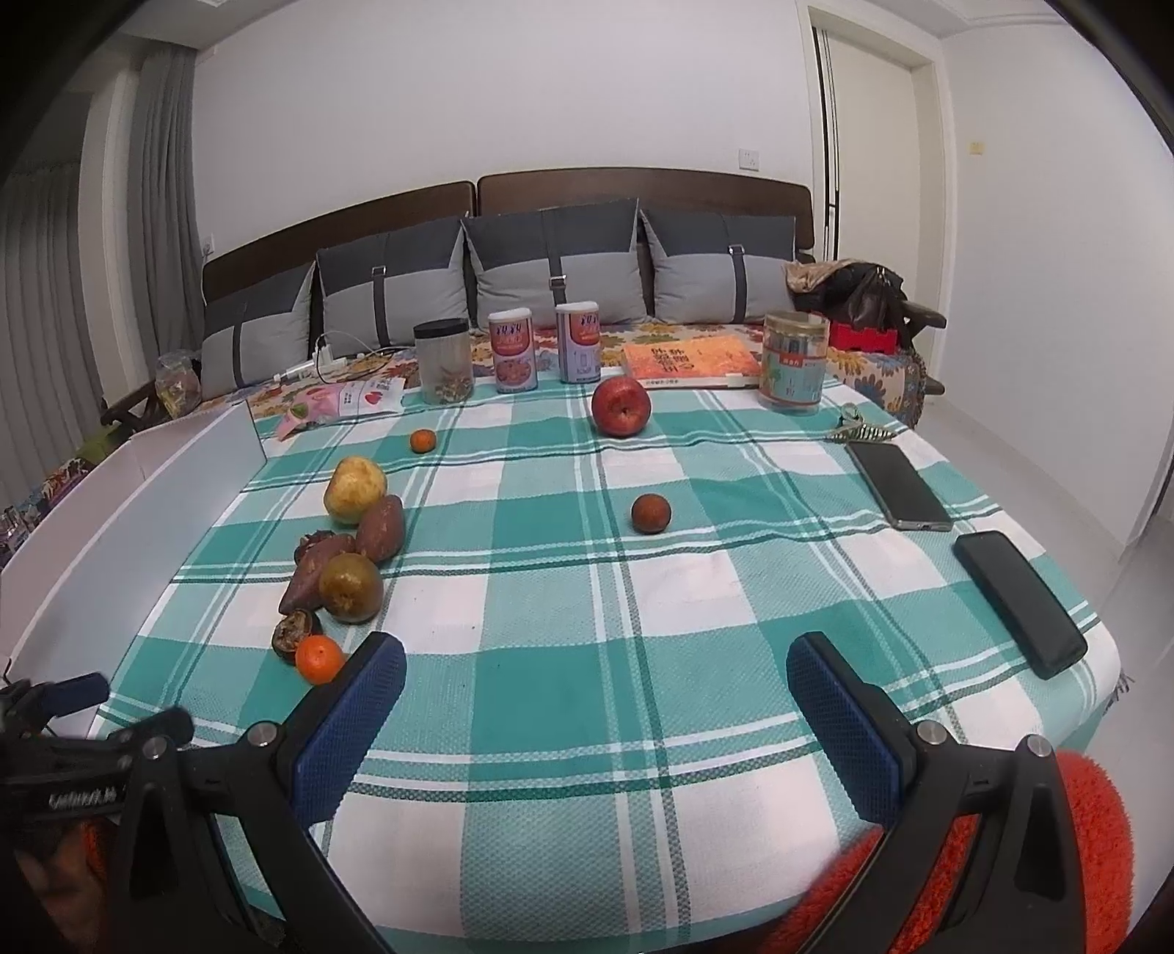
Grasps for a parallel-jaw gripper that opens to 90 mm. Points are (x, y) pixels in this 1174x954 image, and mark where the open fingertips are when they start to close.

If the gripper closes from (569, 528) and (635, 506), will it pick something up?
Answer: No

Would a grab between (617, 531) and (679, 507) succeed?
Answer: Yes

